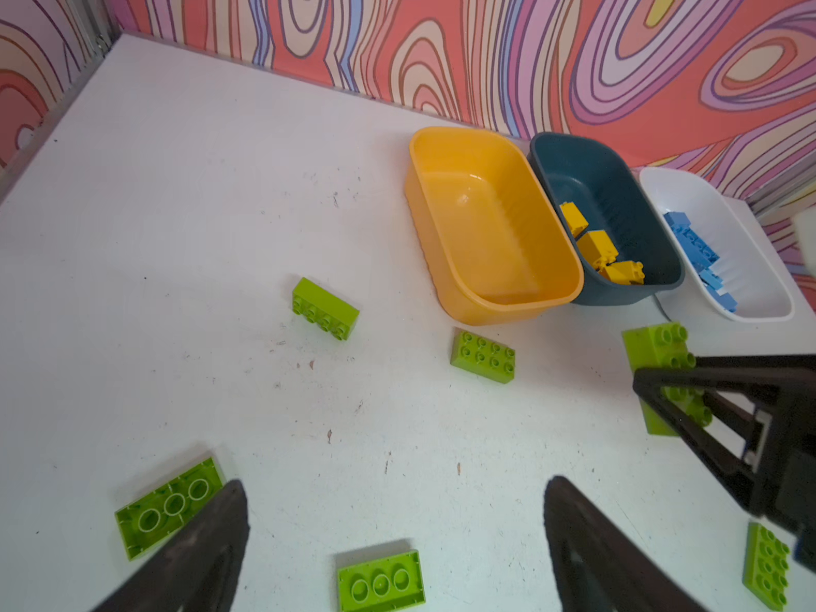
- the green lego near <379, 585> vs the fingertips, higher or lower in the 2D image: Lower
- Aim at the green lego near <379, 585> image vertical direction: Down
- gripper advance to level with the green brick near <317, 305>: 23.1 cm
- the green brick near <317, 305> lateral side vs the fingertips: Left
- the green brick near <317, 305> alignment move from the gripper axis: 6.6 cm left, 5.8 cm down
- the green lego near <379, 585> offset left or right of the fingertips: 0.7 cm left
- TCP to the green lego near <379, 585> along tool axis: 8.4 cm
